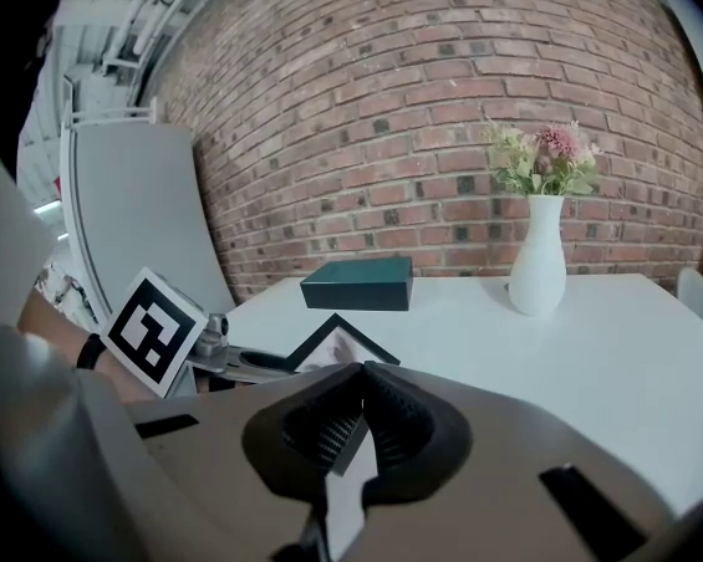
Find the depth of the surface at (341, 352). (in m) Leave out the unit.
0.204
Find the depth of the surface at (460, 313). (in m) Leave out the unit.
0.330
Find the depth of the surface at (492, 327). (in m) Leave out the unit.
0.275
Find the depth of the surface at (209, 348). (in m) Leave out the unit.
0.131
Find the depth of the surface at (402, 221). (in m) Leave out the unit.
0.473
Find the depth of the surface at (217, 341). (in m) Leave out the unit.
0.142
